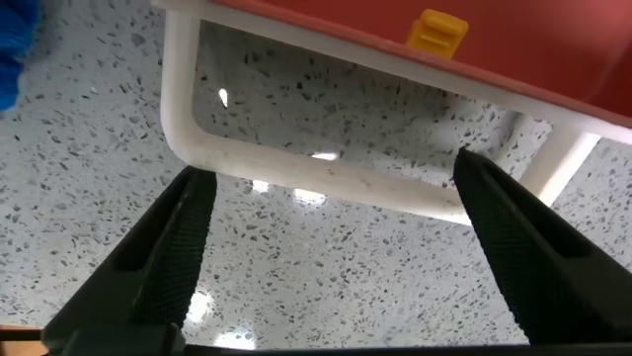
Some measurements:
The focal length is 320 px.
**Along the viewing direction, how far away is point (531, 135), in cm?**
15.1 cm

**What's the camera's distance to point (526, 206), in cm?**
8.6 cm

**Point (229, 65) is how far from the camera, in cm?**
12.9 cm

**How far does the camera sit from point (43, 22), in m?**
0.118 m

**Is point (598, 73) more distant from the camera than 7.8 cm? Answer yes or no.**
yes

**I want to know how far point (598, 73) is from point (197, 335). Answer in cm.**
24.5 cm

